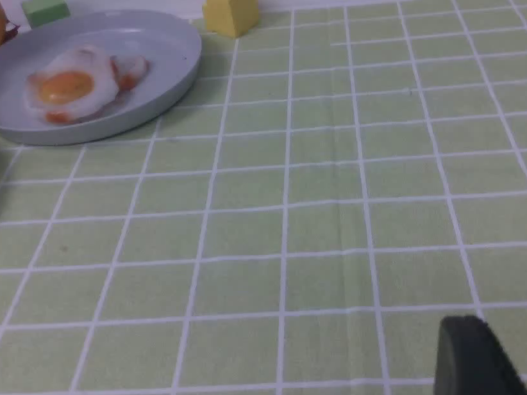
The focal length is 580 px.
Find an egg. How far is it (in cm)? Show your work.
Position in the image: (72, 88)
Edge pixels: (34, 115), (112, 59)
Size in the image = sqrt((112 - 34)^2 + (115 - 59)^2) = 96 px
Actual size: about 7.5 cm
Distance = focal length * actual size / size in the image = 580 * 7.5 / 96 = 45.3 cm
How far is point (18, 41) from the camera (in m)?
0.506
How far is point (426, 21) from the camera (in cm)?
50.8
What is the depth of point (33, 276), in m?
0.326
